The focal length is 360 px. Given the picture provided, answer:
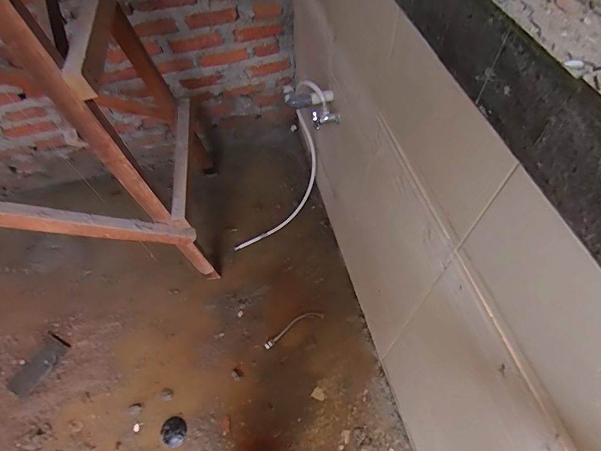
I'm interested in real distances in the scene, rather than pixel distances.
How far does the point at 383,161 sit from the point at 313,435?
897mm

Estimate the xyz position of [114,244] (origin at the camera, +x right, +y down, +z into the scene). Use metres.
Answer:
(-0.703, 0.073, 1.377)

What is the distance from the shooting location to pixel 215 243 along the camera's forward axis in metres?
1.481

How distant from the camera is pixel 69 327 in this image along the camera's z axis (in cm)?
129.8

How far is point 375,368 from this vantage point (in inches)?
49.25

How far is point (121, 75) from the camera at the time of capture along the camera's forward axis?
1.297 m

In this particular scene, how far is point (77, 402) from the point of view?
3.888 feet

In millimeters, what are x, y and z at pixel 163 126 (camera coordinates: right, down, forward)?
(-576, -418, 1535)

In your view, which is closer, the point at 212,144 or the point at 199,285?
the point at 199,285

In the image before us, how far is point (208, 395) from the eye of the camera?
47.52 inches

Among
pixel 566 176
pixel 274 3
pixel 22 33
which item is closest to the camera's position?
pixel 566 176

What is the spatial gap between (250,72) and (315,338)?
1081mm

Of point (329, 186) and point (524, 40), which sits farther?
point (329, 186)

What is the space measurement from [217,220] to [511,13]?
1.301 meters

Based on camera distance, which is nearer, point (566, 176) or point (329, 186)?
point (566, 176)

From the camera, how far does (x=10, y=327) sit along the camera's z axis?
129.8cm

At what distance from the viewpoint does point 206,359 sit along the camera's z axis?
1.267 m

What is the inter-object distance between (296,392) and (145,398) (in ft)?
1.619

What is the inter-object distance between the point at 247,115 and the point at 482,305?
138.6 centimetres

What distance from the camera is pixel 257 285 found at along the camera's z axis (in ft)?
4.654

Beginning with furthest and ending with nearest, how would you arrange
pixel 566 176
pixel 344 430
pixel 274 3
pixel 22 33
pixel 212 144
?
1. pixel 212 144
2. pixel 274 3
3. pixel 344 430
4. pixel 22 33
5. pixel 566 176

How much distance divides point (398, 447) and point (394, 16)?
1.161 m

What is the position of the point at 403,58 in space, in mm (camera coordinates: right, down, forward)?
(169, -274, 597)
